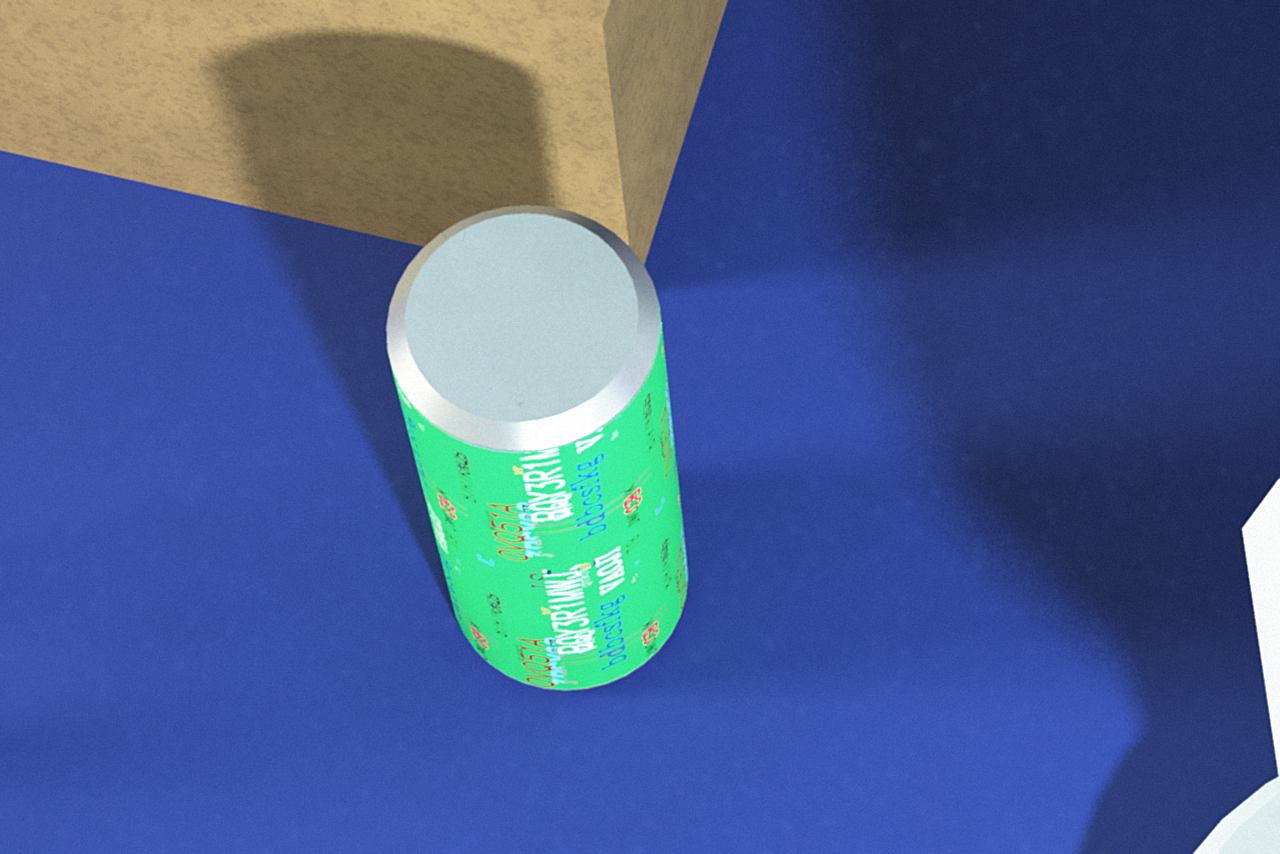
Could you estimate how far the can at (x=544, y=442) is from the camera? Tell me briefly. 27.8 inches or so.
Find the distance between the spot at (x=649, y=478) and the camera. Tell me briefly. Roughly 29.4 inches from the viewpoint.
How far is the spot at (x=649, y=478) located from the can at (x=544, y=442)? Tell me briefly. Close to 1.8 inches.
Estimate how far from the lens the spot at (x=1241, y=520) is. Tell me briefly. Around 32.8 inches.
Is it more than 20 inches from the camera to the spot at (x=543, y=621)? Yes.
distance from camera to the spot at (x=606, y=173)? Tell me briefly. I'd estimate 32.1 inches.
